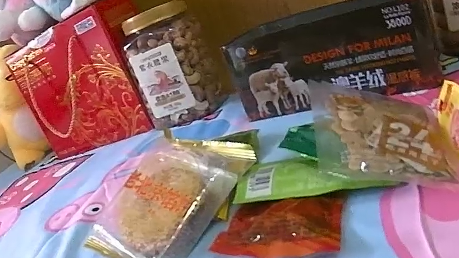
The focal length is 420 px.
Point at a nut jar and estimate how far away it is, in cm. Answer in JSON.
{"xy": [170, 60], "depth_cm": 51.0}
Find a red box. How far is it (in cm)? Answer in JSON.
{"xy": [70, 75], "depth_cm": 56.3}
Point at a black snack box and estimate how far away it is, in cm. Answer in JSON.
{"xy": [370, 42], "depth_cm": 35.2}
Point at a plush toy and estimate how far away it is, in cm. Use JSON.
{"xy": [14, 128], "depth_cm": 66.6}
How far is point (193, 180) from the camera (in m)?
0.270
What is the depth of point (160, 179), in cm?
28.3
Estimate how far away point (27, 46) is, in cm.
55.8
